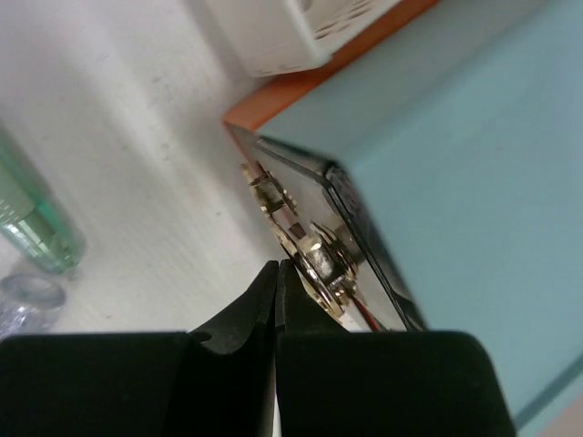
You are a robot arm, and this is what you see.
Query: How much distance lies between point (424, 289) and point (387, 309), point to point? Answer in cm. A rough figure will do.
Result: 3
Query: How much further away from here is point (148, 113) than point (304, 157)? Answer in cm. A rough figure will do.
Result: 9
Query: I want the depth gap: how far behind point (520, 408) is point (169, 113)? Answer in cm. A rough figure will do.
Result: 5
